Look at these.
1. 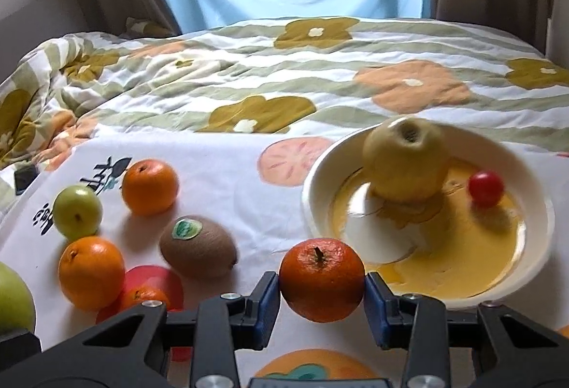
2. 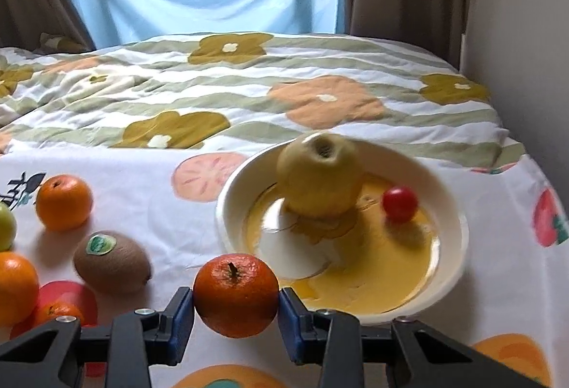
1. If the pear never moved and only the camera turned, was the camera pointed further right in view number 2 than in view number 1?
yes
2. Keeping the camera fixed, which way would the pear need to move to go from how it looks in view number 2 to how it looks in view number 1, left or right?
right
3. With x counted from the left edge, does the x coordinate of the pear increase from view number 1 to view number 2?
no
